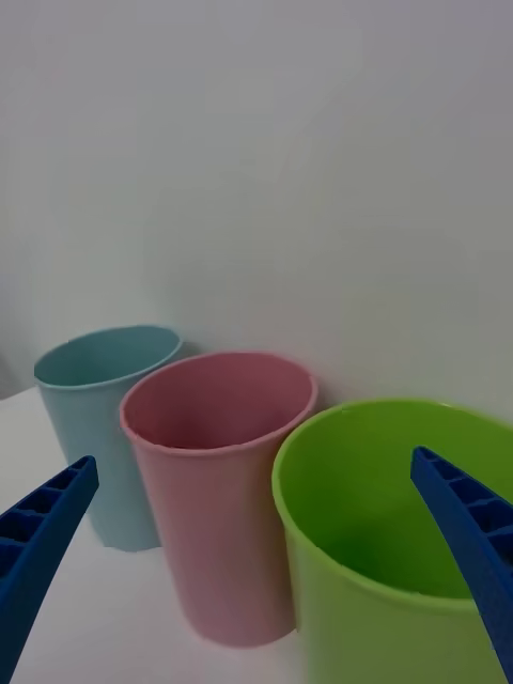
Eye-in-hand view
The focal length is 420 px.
### Estimate the camera's range to the pink bin near (219, 502).
Depth: 0.302 metres.

### Is the light blue bin near (102, 429) more in the foreground than the point at (350, 94)?
No.

### Please tell me the depth of the point at (389, 329) as seen from the camera.
Maybe 0.339 metres.

### how far away is the point at (186, 553) from the camera in this shot
Depth: 0.338 metres.

### Which lies at the greater depth: the point at (481, 93) or the point at (227, 586)?
The point at (227, 586), I'd say.

### which one closer to camera, the point at (47, 432) or the point at (63, 359)?
The point at (63, 359) is closer to the camera.

